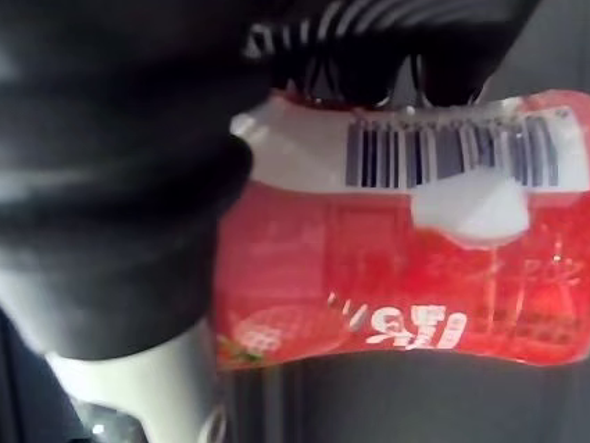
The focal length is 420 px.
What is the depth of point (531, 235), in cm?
7.8
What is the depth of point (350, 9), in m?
0.066
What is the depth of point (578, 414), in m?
0.429
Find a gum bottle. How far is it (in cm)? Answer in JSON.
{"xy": [446, 270], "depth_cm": 8.0}
